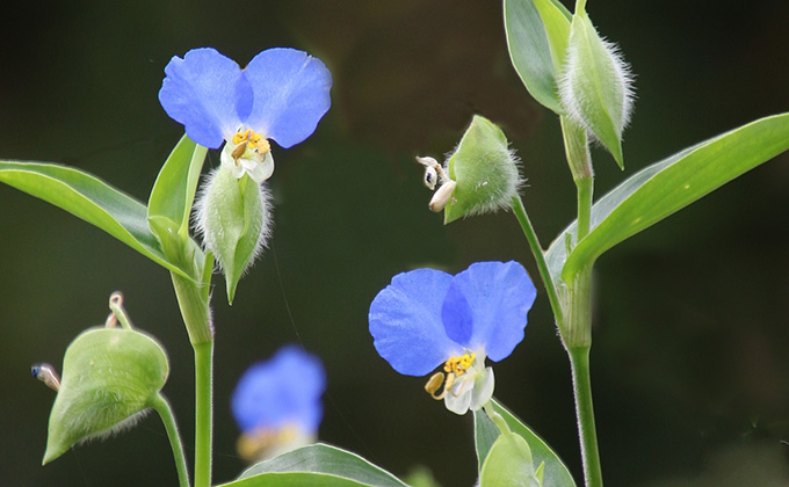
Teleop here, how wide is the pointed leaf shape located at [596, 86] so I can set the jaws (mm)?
About 10 millimeters.

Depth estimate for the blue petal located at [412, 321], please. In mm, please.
About 177 millimeters.

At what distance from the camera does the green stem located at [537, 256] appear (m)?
About 0.182 meters.

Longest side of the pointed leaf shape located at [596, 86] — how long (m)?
About 0.022 meters.

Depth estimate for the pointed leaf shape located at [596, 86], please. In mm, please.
About 185 millimeters.

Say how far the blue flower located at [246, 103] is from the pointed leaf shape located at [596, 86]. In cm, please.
About 4.8 centimeters.

